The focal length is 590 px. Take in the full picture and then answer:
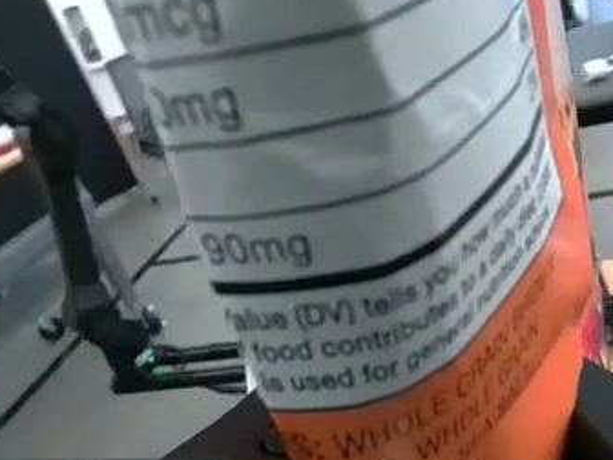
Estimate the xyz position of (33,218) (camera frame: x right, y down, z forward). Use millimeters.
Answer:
(-1154, -50, 2692)

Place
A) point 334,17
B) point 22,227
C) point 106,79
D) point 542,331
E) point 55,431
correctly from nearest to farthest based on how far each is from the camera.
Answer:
point 334,17 → point 542,331 → point 55,431 → point 22,227 → point 106,79

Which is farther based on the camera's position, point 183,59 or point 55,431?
point 55,431

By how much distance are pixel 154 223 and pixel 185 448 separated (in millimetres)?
4152

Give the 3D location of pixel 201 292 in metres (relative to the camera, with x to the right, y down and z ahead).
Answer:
(-0.501, 0.310, 2.988)

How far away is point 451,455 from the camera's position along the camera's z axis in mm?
59

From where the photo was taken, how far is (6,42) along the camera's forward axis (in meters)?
3.742

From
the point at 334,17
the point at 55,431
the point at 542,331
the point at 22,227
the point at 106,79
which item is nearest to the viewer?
the point at 334,17

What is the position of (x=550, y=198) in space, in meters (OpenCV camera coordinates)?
(0.029, -0.004, 0.069)

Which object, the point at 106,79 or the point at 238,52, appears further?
the point at 106,79

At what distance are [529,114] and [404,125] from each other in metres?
0.023

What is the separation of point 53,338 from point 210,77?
3.209 metres

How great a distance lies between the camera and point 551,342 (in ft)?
0.225

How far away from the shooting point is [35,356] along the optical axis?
289.3cm

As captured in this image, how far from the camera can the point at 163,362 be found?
2.987 feet

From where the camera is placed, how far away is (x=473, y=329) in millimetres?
58

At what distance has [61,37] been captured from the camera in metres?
4.040

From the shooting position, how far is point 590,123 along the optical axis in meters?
1.019

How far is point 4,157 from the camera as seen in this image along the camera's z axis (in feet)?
7.079

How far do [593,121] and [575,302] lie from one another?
1.073 meters

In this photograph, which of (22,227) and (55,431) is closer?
(55,431)

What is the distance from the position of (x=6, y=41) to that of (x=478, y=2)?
4240 millimetres
